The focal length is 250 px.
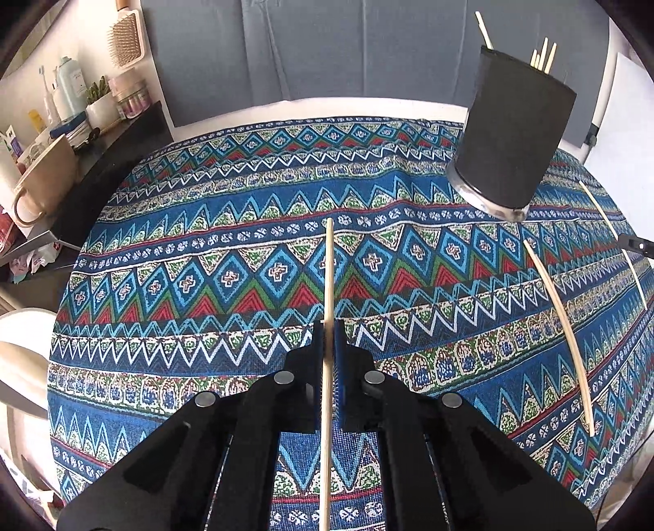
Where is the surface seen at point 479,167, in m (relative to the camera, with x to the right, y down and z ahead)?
(0.156, -0.101, 0.207)

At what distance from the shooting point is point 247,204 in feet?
0.755

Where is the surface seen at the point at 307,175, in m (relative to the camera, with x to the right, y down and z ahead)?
(-0.020, -0.096, 0.255)

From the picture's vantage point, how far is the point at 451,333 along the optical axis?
0.154 metres

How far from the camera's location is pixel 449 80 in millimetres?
363

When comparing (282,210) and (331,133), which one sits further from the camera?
(331,133)

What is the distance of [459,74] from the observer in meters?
0.347

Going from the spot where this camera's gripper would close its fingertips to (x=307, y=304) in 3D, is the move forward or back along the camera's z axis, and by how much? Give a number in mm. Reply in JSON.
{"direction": "forward", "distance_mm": 39}

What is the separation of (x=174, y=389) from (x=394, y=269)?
179mm

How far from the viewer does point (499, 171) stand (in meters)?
0.191

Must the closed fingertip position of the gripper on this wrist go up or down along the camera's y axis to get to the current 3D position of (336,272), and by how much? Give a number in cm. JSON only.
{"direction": "up", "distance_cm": 3.1}

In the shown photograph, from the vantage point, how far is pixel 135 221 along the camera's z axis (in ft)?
0.742

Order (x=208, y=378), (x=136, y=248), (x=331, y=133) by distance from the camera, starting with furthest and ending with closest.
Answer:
(x=331, y=133), (x=136, y=248), (x=208, y=378)

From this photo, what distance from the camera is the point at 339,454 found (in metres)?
0.112

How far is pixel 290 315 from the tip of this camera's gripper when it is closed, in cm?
4.1

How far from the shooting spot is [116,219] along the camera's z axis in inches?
9.01

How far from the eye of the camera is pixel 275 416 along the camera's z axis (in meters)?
0.063

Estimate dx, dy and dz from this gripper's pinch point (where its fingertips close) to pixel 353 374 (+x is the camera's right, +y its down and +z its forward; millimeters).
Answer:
(10, 3, -49)

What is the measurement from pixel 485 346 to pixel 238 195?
0.846 feet

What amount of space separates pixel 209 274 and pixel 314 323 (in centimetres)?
11.0

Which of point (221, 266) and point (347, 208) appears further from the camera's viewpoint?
point (347, 208)

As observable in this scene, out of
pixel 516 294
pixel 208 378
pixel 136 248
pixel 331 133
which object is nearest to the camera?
pixel 208 378

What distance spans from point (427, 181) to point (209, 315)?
25.0 cm

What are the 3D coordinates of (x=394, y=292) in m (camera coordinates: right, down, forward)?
(0.048, 0.018, 0.172)

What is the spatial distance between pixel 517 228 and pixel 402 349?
193 mm

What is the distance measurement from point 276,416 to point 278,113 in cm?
49.8
